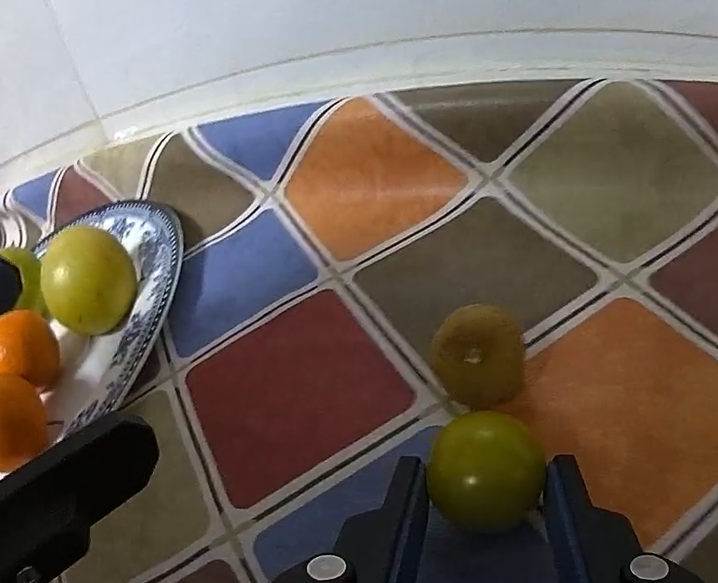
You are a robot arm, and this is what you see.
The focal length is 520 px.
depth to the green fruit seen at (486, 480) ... 0.102 meters
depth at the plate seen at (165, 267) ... 0.229 meters
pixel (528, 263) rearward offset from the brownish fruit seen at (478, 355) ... 0.048 meters
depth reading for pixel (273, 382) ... 0.176 meters
